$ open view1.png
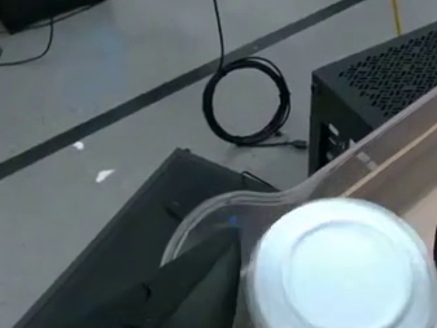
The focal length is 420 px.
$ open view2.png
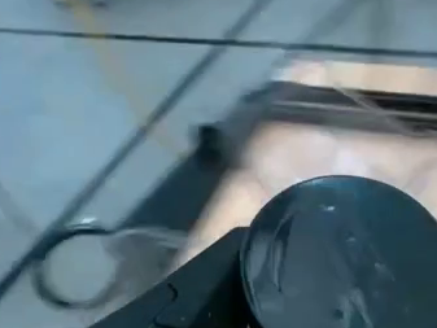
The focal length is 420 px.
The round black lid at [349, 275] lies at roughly 7.7 cm from the camera.
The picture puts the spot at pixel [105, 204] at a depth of 185.1 cm.
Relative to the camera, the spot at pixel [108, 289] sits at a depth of 150.2 cm.
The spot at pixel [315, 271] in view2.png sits 7.9 cm from the camera.
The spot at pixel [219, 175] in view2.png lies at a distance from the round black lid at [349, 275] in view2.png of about 47.3 cm.
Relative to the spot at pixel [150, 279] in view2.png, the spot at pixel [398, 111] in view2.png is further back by 9.1 cm.
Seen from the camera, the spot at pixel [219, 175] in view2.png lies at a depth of 54.9 cm.
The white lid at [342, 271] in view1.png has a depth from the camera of 9.3 cm.
